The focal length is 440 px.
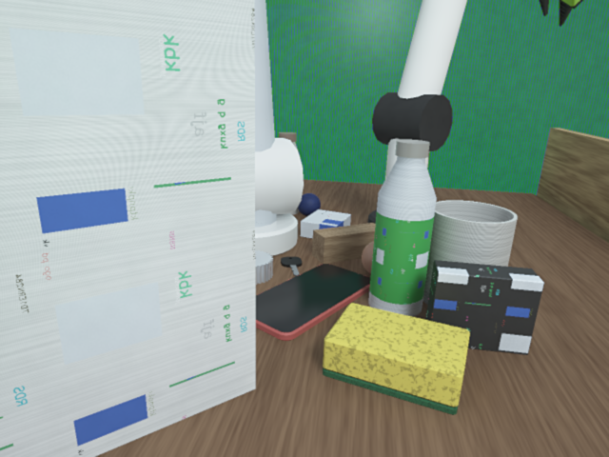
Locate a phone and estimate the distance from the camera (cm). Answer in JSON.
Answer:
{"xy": [307, 300], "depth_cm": 44.2}

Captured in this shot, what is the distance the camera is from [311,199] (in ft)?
2.381

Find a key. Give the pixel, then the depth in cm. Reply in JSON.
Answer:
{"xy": [291, 264], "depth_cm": 54.0}

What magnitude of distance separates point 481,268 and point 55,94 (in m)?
0.333

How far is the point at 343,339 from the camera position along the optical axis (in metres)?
0.330

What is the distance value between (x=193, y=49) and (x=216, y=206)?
87 mm

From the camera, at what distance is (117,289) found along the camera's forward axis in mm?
241

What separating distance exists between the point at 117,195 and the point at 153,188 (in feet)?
0.062

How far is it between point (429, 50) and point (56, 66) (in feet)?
1.580

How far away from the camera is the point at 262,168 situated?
0.544 meters

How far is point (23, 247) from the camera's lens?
20.8 centimetres

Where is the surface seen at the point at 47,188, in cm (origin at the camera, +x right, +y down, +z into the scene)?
(-12.2, -1.9, 20.7)

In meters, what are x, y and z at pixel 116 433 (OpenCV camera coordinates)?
(-0.114, 0.125, 0.265)

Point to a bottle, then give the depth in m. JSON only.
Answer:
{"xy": [402, 232], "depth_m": 0.403}

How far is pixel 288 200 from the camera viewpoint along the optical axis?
1.888 ft

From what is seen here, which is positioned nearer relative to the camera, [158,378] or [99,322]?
[99,322]

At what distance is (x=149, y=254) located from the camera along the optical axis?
0.808ft

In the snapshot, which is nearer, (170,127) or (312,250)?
(170,127)

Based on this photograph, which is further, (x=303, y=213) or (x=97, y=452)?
(x=303, y=213)

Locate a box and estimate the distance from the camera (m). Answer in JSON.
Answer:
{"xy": [323, 222], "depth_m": 0.637}

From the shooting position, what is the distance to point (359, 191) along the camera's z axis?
3.057ft
